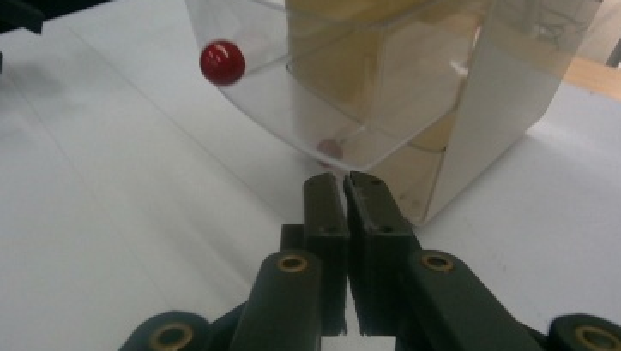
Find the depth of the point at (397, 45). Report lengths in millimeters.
Roughly 111 millimetres.
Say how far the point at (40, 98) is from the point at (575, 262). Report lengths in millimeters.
Roughly 488 millimetres.
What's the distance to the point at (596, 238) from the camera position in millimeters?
Roughly 239 millimetres.
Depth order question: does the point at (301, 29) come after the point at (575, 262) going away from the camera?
Nope.
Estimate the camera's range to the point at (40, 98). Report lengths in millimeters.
Roughly 383 millimetres.
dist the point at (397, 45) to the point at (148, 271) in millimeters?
Roughly 207 millimetres.
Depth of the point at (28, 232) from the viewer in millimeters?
Roughly 263 millimetres.
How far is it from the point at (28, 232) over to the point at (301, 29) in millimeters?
Roughly 263 millimetres.
